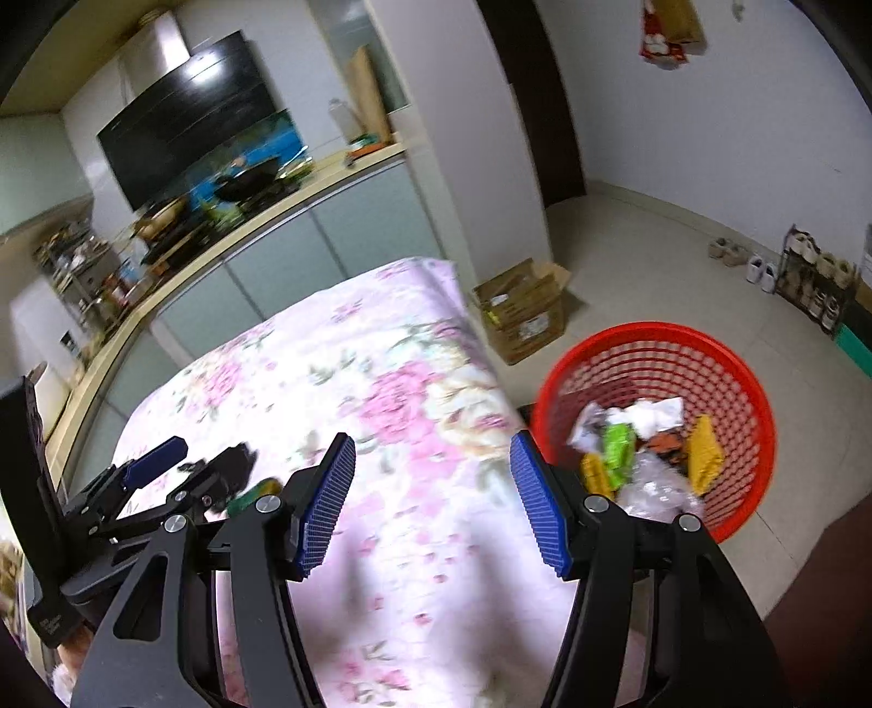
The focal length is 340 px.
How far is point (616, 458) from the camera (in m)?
0.239
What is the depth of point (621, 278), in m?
1.300
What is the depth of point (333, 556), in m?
0.200
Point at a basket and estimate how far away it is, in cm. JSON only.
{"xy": [637, 360], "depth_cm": 28.4}
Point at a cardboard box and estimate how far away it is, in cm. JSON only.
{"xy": [519, 303], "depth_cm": 105.6}
